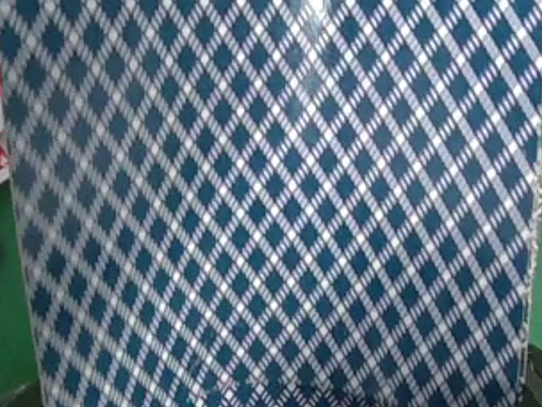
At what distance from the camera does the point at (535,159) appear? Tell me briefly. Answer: About 7.5 centimeters from the camera.
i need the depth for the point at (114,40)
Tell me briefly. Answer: Around 6.9 centimeters.
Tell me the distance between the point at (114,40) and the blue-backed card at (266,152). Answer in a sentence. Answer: It comes to 1.9 centimeters.
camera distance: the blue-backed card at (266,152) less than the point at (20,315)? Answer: Yes.
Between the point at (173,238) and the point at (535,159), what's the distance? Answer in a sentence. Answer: It comes to 4.0 centimeters.
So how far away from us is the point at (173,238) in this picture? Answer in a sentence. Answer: The depth is 7.6 centimeters.
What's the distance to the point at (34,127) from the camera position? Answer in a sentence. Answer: It's 7.0 centimeters away.
